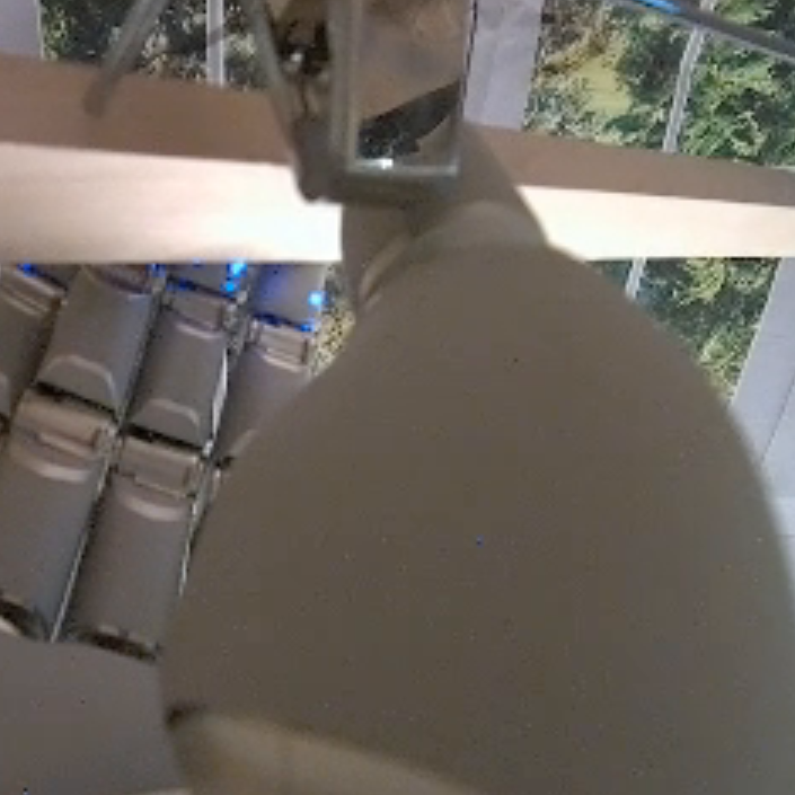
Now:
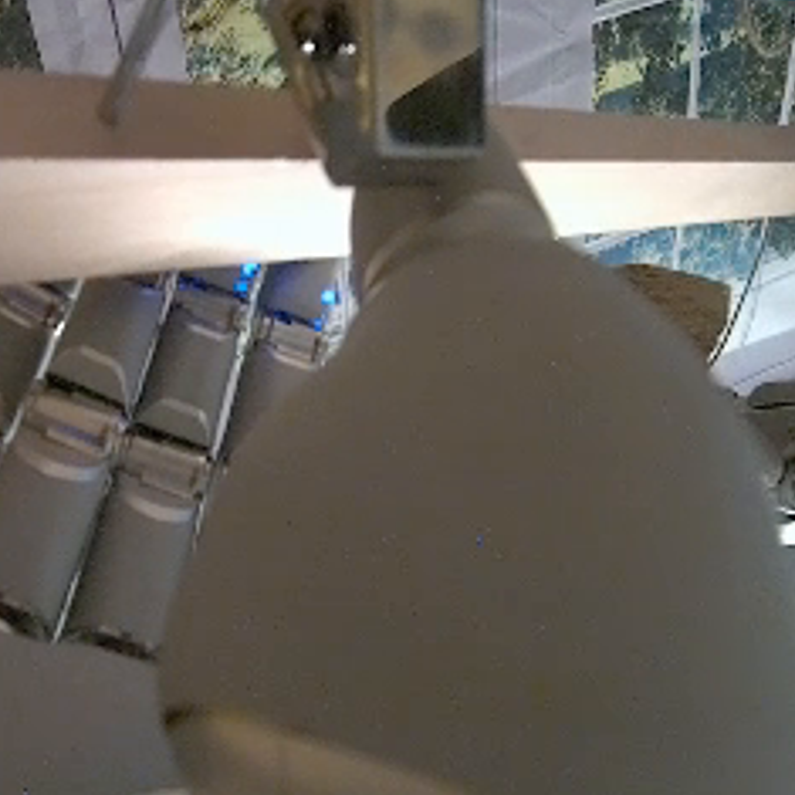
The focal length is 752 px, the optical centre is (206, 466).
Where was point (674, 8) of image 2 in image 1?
out of view
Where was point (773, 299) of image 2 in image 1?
out of view
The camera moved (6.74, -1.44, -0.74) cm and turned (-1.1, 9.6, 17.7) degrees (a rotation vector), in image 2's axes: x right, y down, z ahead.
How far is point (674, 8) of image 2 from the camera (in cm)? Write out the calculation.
In image 1: out of view, so can't triangulate
Depth by eye ≈ 69.5 cm
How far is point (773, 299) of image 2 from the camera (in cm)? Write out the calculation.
In image 1: out of view, so can't triangulate
Depth by eye ≈ 90.5 cm
